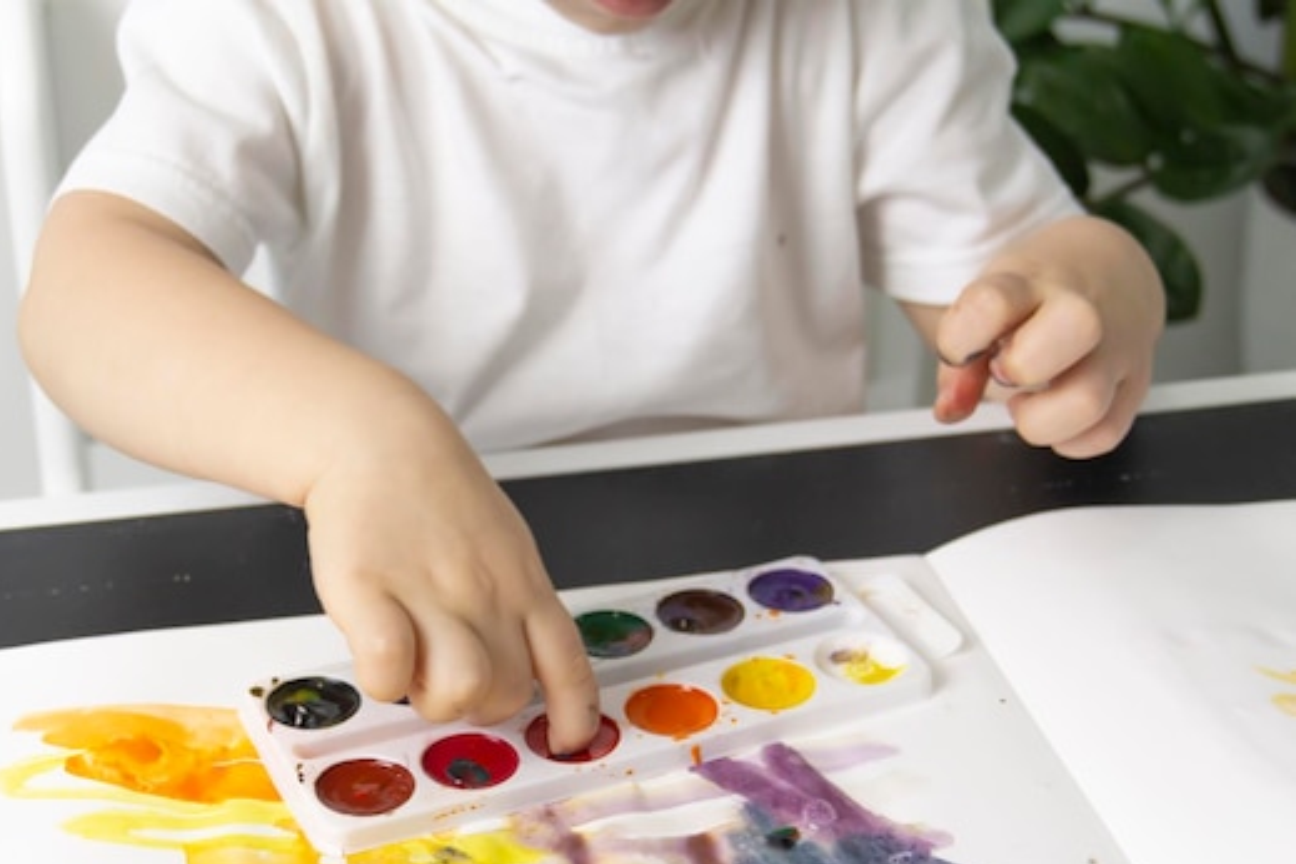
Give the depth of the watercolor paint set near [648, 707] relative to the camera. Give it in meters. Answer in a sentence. I'd estimate 0.623 m.
